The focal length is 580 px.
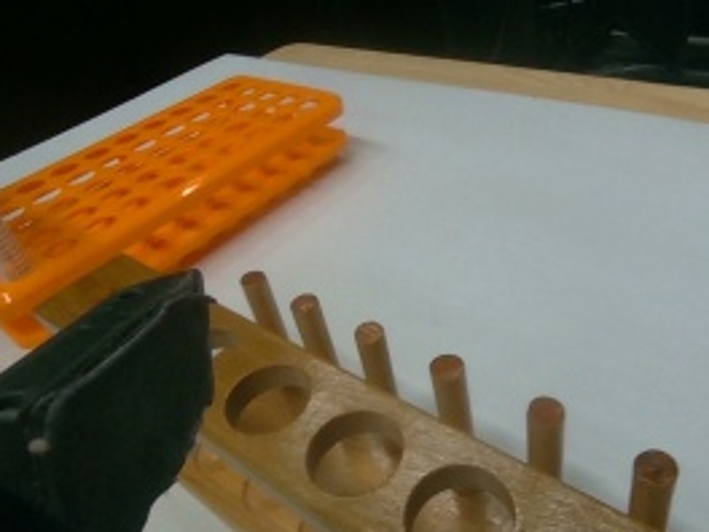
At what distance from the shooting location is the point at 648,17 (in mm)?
1664

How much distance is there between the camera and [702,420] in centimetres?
20.8

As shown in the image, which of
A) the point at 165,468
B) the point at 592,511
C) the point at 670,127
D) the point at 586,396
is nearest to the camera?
the point at 165,468

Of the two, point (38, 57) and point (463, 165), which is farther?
point (38, 57)

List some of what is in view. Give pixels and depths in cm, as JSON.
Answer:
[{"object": "smooth wooden rack", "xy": [404, 455], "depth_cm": 13.3}]

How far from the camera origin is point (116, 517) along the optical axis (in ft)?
0.226

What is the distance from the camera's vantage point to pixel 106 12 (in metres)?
1.173

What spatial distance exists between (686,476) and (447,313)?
0.128 m

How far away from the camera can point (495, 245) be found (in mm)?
317

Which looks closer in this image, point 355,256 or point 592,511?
point 592,511

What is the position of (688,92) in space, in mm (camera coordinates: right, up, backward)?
(274, 142, -442)

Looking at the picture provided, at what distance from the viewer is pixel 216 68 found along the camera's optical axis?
65.9cm

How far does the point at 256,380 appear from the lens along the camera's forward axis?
0.542 feet

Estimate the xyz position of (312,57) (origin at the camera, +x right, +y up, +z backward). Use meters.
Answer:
(-0.044, 0.237, -0.673)

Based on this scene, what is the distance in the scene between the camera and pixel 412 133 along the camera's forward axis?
44.4 centimetres

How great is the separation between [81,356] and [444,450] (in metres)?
0.087

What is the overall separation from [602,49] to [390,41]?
844 millimetres

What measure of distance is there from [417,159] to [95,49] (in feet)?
3.232
